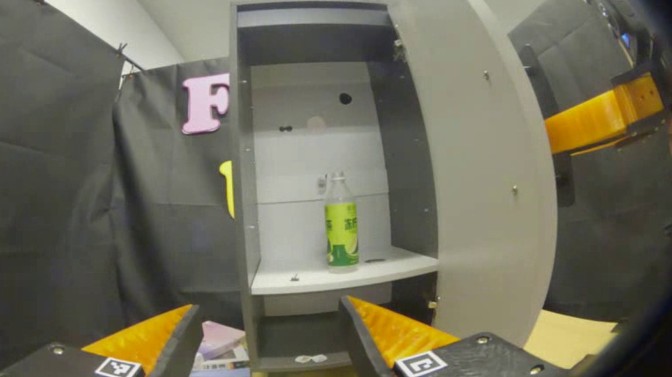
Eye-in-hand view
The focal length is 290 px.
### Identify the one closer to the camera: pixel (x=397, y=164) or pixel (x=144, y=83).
pixel (x=397, y=164)

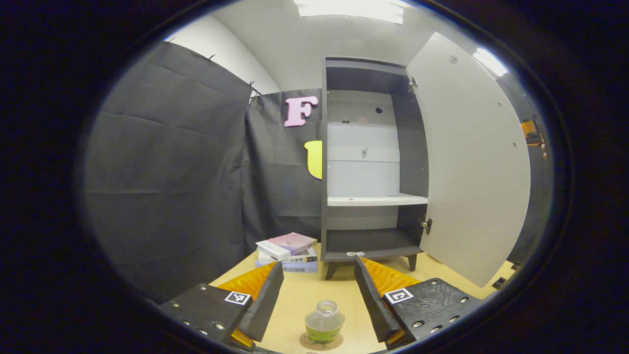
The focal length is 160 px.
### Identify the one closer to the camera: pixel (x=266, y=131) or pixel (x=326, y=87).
pixel (x=326, y=87)

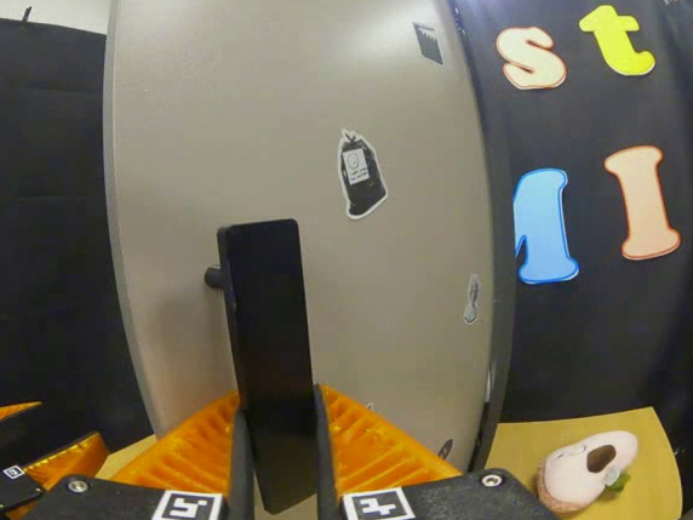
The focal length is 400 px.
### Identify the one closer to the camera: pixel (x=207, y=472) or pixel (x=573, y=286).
pixel (x=207, y=472)

